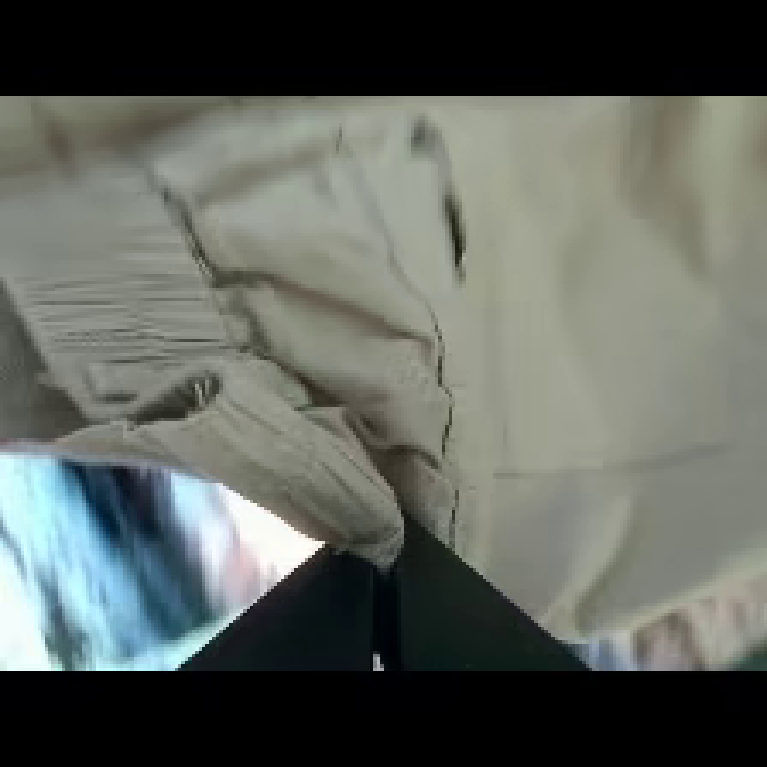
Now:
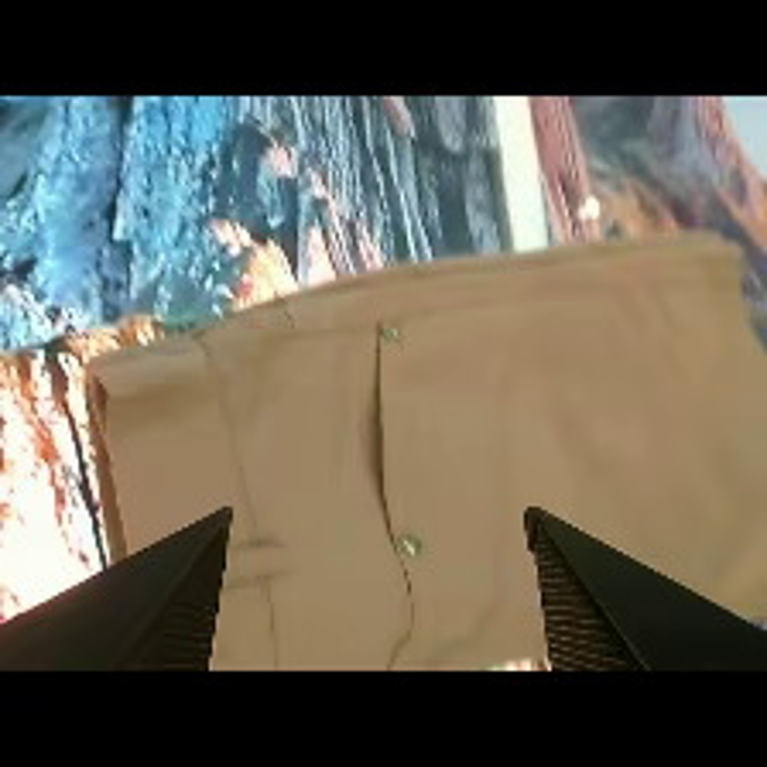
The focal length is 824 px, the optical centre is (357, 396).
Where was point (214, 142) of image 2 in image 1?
out of view
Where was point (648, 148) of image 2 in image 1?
out of view
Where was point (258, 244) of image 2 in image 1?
out of view
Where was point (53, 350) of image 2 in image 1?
out of view
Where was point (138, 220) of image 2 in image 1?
out of view
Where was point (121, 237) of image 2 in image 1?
out of view
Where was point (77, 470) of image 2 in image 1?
out of view
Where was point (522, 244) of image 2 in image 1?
out of view
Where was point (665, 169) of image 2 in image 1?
out of view
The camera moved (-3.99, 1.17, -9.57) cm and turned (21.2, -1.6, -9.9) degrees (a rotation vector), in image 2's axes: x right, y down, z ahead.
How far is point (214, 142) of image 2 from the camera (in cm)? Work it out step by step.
In image 1: out of view, so can't triangulate
Depth ≈ 37.1 cm
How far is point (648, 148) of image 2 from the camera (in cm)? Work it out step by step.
In image 1: out of view, so can't triangulate
Depth ≈ 51.4 cm
